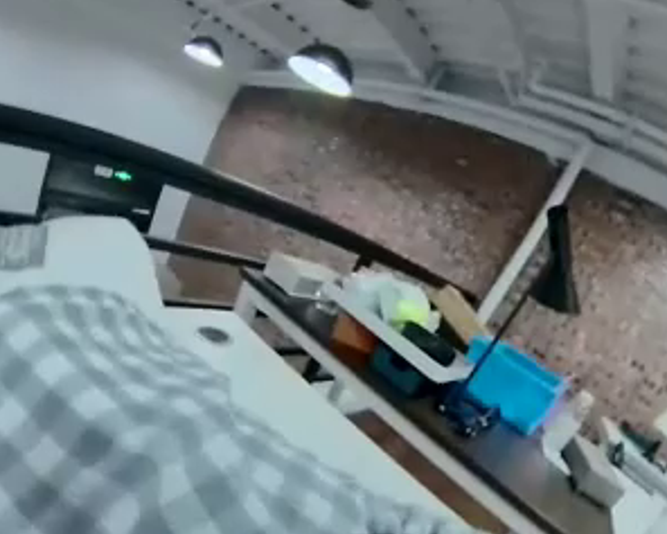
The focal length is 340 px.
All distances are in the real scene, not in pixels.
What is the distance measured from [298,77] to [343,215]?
7.968 ft

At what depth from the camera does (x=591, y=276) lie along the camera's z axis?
2.181 metres

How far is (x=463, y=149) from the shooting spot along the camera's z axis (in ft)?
10.383

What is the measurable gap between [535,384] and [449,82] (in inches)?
142.49

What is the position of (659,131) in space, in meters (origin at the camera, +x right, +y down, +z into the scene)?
(2.014, -1.070, 1.671)

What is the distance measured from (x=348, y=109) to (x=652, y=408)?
442.0 centimetres

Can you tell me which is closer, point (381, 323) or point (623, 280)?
point (381, 323)

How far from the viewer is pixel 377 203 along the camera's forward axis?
365.9cm

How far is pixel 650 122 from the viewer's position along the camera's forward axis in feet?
6.700

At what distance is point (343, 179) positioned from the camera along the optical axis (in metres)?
4.047

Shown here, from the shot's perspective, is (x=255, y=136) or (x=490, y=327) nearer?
(x=490, y=327)

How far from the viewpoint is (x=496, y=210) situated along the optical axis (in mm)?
2817

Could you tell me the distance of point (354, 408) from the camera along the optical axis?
1946 mm

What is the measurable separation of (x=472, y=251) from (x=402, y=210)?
0.871 meters

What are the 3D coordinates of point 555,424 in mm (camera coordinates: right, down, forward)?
(607, 404, 729)

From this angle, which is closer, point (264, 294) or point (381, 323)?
point (381, 323)

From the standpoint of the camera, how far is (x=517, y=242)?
2.637 m

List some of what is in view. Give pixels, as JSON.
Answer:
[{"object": "checked cloth", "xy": [52, 411]}]
